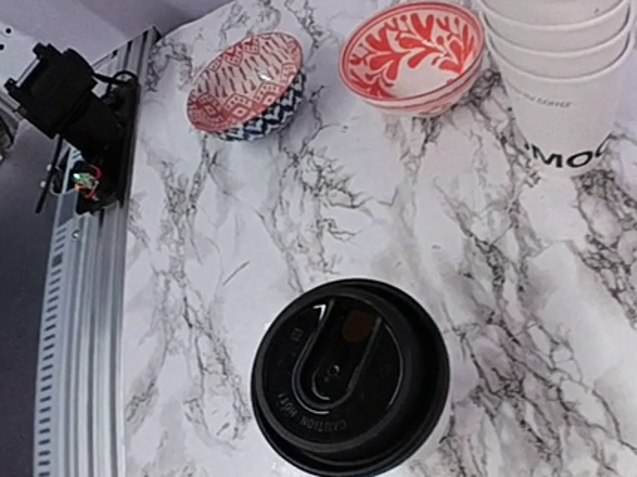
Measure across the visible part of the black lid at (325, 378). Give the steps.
Real size ≈ 8.1 cm
Endpoints: (253, 378), (448, 378)
Size in the image = 448 − 253 = 195 px
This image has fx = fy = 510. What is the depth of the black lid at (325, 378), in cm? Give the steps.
Depth = focal length × real size / size in the image = 510 × 8.1 / 195 = 21.2 cm
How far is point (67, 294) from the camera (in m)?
0.483
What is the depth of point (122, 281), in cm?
45.7
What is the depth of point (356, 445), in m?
0.185
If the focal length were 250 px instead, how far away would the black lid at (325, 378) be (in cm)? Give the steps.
Depth = focal length × real size / size in the image = 250 × 8.1 / 195 = 10.4 cm
